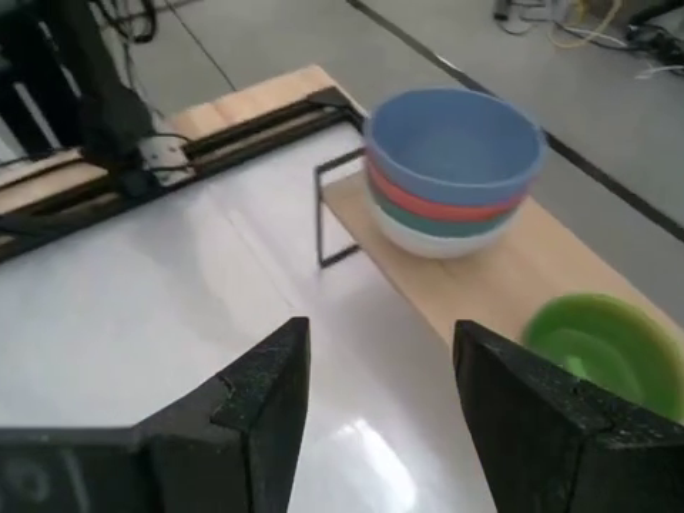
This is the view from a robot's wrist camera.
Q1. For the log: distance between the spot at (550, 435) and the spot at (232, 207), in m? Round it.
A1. about 0.69 meters

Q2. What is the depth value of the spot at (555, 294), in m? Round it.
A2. about 0.45 meters

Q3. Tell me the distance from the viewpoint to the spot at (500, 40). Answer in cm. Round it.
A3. about 254 centimeters

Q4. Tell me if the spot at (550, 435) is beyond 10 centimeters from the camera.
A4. no

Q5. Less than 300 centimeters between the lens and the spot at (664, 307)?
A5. yes

